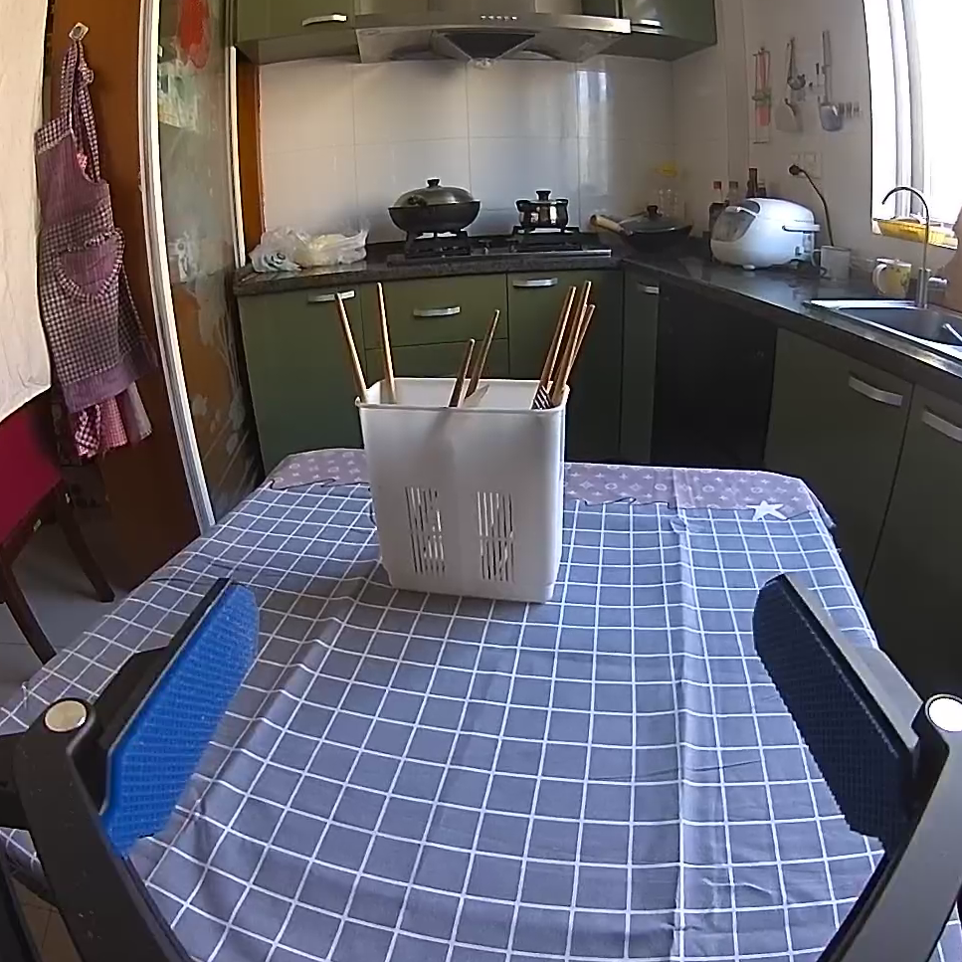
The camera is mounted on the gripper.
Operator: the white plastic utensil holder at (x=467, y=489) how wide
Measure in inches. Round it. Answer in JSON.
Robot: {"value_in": 5}
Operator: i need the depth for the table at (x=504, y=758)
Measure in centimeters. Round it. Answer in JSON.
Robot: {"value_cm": 31}
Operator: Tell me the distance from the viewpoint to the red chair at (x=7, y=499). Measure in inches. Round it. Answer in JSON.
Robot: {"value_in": 42}
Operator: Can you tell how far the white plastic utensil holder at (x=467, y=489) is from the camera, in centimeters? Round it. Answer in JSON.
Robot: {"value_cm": 42}
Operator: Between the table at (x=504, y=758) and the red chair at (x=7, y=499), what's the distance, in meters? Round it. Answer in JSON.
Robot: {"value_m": 1.36}
